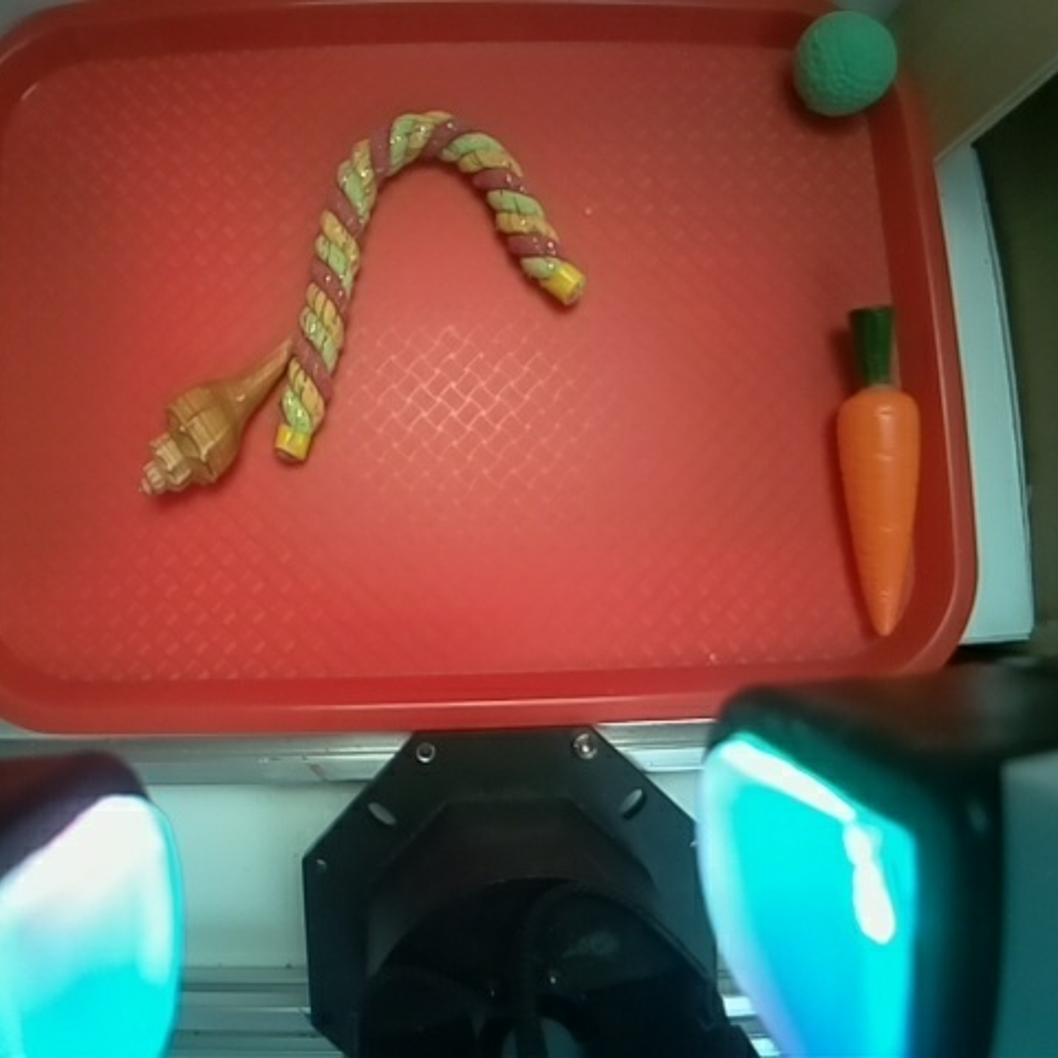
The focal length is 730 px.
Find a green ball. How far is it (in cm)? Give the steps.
Pixel: (847, 60)
Edge pixels: (794, 65), (898, 65)
Span in pixels = 898 - 794 = 104 px
True span ≈ 4.2 cm
Depth = focal length × true span / span in pixels = 730 × 4.2 / 104 = 29.5 cm
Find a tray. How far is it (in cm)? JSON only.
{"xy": [439, 662], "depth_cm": 28.9}
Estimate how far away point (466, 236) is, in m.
0.299
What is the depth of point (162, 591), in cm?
28.7
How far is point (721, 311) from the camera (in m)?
0.300
